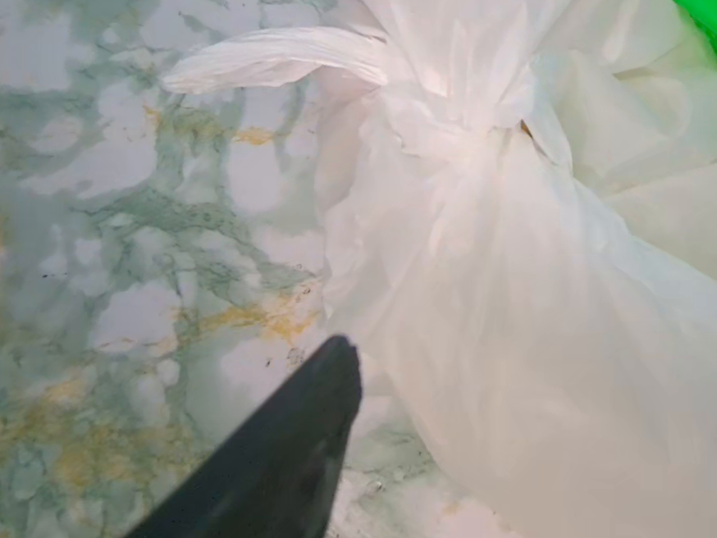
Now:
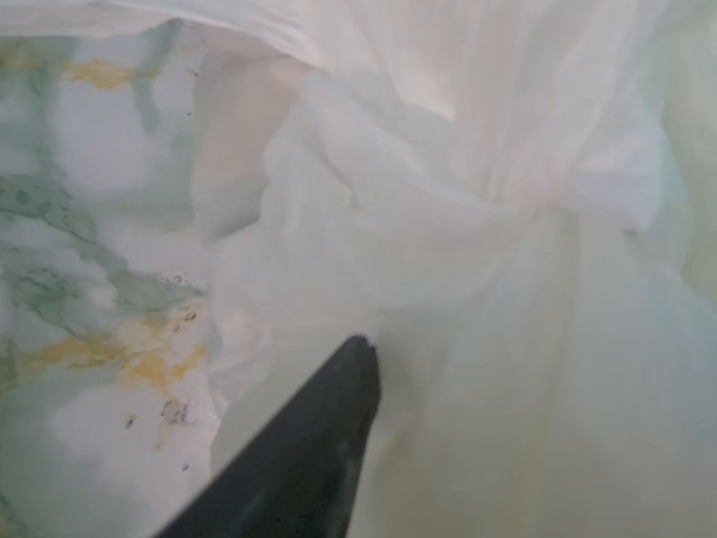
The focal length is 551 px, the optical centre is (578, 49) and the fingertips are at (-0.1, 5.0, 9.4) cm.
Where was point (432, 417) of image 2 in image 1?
[431, 247]
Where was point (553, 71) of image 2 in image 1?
[489, 64]
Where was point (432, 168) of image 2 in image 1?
[437, 116]
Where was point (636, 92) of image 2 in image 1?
[529, 68]
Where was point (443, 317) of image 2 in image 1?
[441, 190]
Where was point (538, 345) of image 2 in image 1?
[484, 192]
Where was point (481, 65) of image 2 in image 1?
[457, 64]
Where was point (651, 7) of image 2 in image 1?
[537, 27]
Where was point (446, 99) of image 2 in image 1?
[444, 86]
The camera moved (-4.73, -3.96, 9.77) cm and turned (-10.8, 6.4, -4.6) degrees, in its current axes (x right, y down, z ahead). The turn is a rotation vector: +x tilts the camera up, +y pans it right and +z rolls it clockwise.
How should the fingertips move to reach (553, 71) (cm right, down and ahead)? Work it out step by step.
Same point in image 1: (489, 64)
Lens distortion: small
With the camera's turn undone = (489, 64) rotated by (10.8, -6.4, 4.6) degrees = (426, -52)
Shift in x = 426 − 553 = -127 px
Pixels from centre = 426 − 578 = -152 px
Depth = (focal length × move right − pixels from centre × move ahead) ÷ shift = (551 × (-4.73) − (-152) × 9.77) ÷ (-127) = (-2606.23 − (-1485.04)) ÷ (-127) = -1121.19 ÷ (-127) = 8.8 cm
Right of the camera = (x − centre x) × depth ÷ focal length = (553 − 578) × 8.8 ÷ 551 = -0.4 cm
Down from the camera = (y − centre y) × depth ÷ focal length = (71 − 49) × 8.8 ÷ 551 = 0.4 cm
From the fingertips = (right, down, depth) − fingertips = (-0.4, 0.4, 8.8) − (-0.1, 5.0, 9.4) = (-0.3, -4.6, -0.6) cm
Between the fingers? no
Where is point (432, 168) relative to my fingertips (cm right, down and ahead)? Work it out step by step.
Same point in image 1: (437, 116)
Lens distortion: small
With the camera's turn undone = (437, 116) rotated by (10.8, -6.4, 4.6) degrees = (369, -2)
Shift in y = -2 − 168 = -170 px
Pixels from centre = -2 − 49 = -51 px
Depth = (focal length × move down − pixels from centre × move ahead) ÷ shift = (551 × (-3.96) − (-51) × 9.77) ÷ (-170) = (-2181.96 − (-498.27)) ÷ (-170) = -1683.69 ÷ (-170) = 9.9 cm
Right of the camera = (x − centre x) × depth ÷ focal length = (432 − 578) × 9.9 ÷ 551 = -2.6 cm
Down from the camera = (y − centre y) × depth ÷ focal length = (168 − 49) × 9.9 ÷ 551 = 2.1 cm
From the fingertips = (right, down, depth) − fingertips = (-2.6, 2.1, 9.9) − (-0.1, 5.0, 9.4) = (-2.5, -2.9, 0.5) cm
Between the fingers? no
